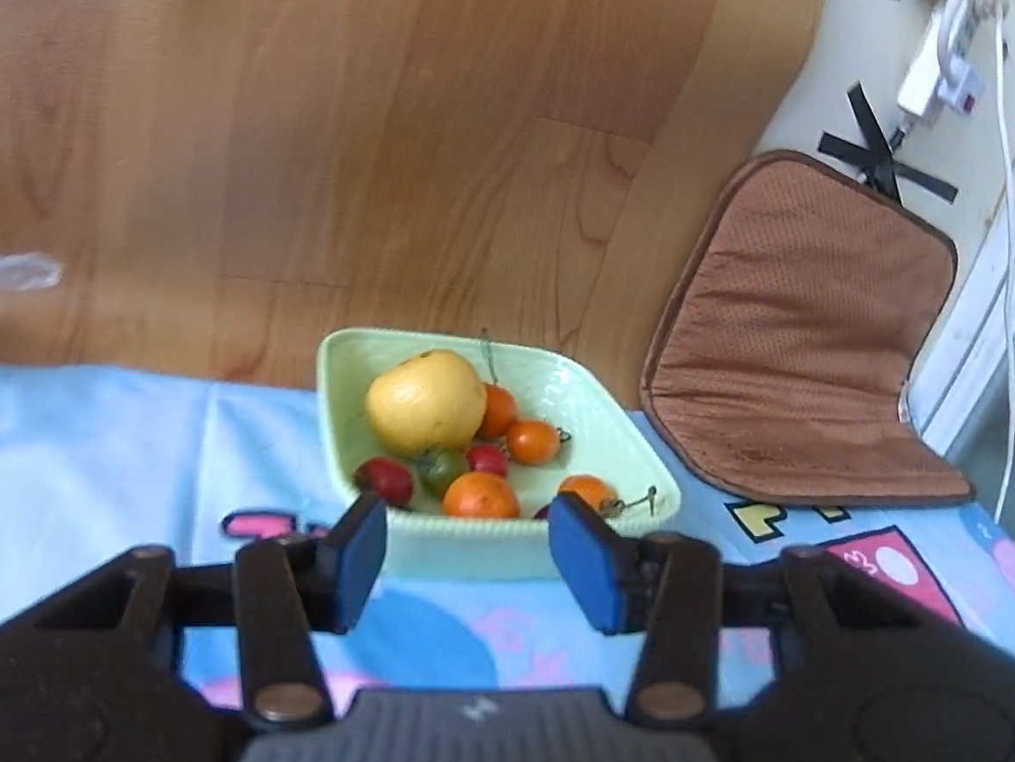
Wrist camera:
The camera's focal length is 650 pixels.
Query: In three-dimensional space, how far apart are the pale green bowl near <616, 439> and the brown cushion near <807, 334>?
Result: 29.0 cm.
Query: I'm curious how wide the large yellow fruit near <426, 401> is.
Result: 6.6 cm.
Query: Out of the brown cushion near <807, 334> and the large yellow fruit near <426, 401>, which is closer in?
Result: The large yellow fruit.
